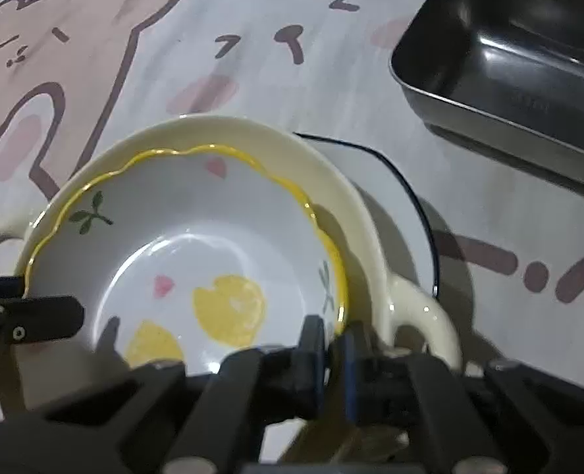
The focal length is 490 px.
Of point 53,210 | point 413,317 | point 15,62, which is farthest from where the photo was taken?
point 15,62

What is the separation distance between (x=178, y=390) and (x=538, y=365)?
0.168 meters

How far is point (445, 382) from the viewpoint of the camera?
0.270 ft

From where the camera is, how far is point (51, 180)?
12.53 inches

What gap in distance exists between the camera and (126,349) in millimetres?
201

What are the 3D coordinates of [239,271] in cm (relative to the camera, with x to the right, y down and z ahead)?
(-2.1, 1.4, 19.6)

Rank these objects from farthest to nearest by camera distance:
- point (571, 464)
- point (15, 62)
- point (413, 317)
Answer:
point (15, 62), point (413, 317), point (571, 464)

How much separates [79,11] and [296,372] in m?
0.441

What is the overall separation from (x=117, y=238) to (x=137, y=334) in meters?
0.043

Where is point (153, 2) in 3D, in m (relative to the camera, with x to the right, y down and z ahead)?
(-0.120, -0.195, 0.370)

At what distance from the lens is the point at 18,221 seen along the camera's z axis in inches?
8.51

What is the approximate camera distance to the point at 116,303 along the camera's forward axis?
209 millimetres

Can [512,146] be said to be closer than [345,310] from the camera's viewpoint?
No

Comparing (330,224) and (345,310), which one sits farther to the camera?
(330,224)

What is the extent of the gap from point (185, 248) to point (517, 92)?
195 millimetres

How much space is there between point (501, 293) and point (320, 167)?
0.105m

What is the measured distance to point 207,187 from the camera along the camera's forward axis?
0.198 meters

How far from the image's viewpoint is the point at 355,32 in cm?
29.3

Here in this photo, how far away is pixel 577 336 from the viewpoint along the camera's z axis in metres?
0.189

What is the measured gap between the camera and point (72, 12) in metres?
0.409

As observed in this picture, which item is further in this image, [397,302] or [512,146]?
[512,146]

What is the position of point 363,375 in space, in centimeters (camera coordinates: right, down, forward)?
(1.4, 2.9, 9.7)

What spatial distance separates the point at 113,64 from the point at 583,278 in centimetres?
35.0
